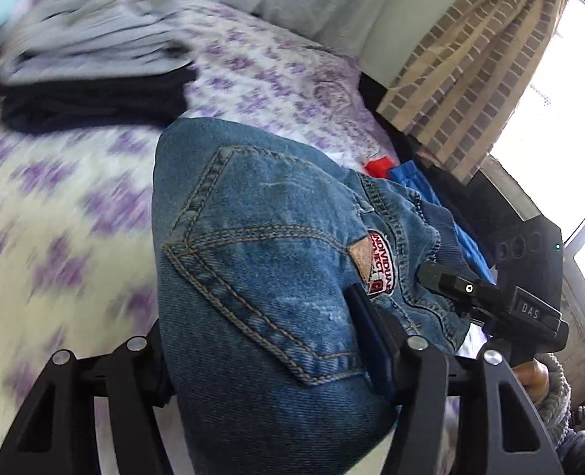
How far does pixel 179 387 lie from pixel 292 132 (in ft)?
1.61

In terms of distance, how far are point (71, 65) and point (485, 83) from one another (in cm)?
93.8

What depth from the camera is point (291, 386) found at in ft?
0.21

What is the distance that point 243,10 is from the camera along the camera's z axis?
518mm

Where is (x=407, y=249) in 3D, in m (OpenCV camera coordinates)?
(0.074, 0.008, 0.165)

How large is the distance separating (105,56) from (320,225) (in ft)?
0.98

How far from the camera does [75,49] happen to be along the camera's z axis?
0.530 ft

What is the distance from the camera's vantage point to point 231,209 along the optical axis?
0.09 m

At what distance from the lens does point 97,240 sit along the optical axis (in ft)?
0.56

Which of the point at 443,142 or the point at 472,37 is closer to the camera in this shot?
the point at 472,37

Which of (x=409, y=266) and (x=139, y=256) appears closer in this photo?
(x=409, y=266)

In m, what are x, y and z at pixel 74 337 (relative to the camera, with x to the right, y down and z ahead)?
(-0.132, 0.065, 0.120)

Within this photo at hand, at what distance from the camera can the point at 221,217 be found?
0.09 m

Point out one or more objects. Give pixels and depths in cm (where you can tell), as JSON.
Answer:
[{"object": "floral bedspread", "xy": [35, 241]}, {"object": "folded blue jeans", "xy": [263, 276], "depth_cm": 7.9}, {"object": "curtain", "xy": [472, 62]}]

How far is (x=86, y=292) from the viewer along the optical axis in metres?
0.14

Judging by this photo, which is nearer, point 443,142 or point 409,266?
point 409,266

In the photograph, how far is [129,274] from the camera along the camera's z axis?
6.68 inches

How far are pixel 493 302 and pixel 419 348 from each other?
111mm
